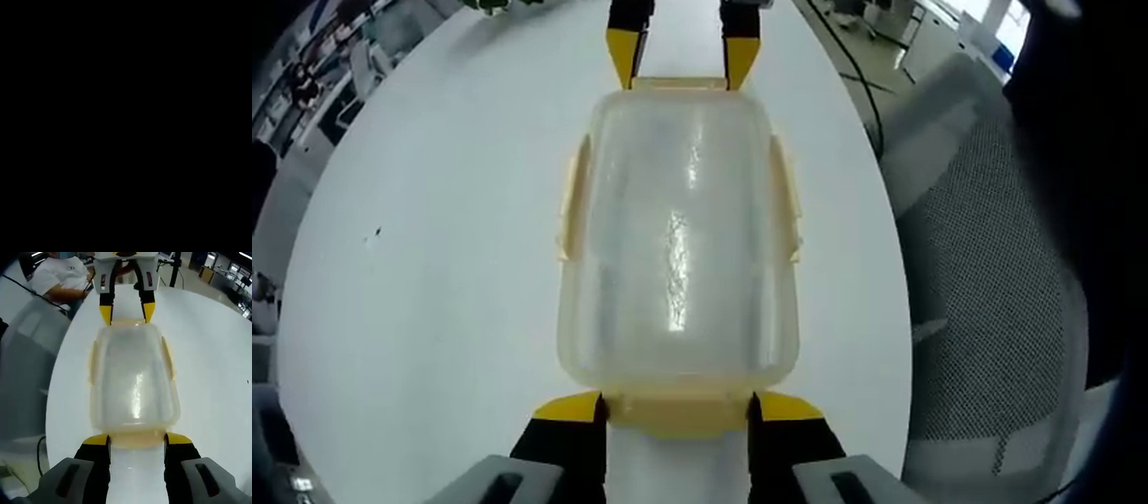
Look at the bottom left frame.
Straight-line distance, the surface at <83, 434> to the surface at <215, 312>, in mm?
644 millimeters

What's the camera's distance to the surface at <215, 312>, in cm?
31.2 centimeters

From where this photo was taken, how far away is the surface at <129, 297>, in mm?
339 millimeters

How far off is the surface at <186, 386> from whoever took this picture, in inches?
8.3 inches

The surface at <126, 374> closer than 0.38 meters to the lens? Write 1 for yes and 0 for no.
1

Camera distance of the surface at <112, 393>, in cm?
17.9 centimeters

